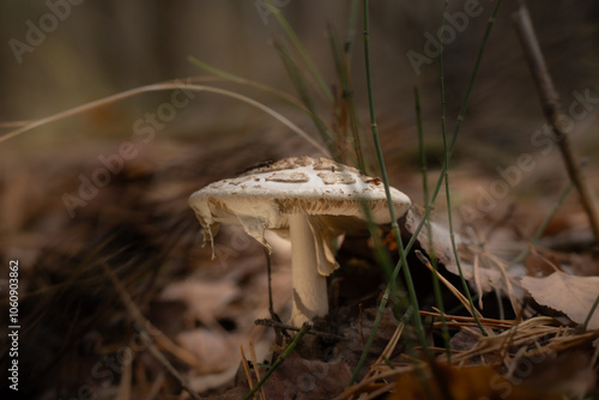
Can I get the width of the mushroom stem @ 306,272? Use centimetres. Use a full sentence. The mushroom stem @ 306,272 is roughly 1 centimetre across.
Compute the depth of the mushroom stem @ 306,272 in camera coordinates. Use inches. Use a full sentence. From the viewpoint of this photo, the mushroom stem @ 306,272 is 7 inches away.
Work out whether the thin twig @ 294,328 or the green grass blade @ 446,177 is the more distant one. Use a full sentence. Of the thin twig @ 294,328 and the green grass blade @ 446,177, the camera is farther from the thin twig.
